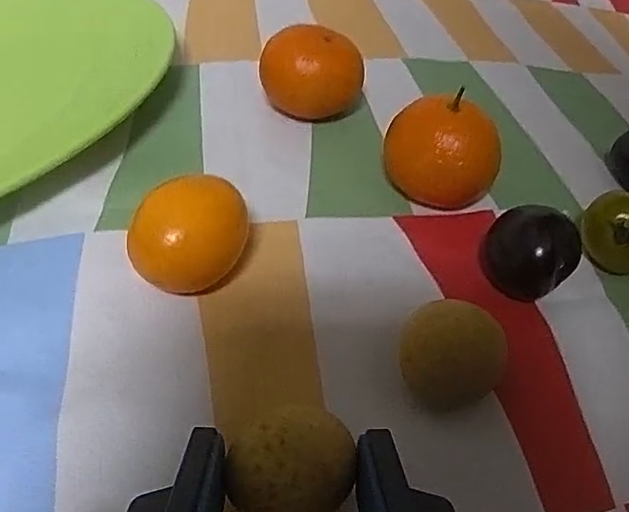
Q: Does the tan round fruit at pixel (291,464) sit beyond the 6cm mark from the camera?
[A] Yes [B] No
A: A
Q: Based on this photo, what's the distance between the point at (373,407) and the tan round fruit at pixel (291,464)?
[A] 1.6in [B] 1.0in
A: A
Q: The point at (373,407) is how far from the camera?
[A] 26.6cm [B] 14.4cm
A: B
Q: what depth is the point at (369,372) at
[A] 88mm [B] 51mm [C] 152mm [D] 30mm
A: C
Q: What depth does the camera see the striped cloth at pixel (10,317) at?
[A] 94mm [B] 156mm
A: B
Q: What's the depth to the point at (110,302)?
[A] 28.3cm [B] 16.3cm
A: B
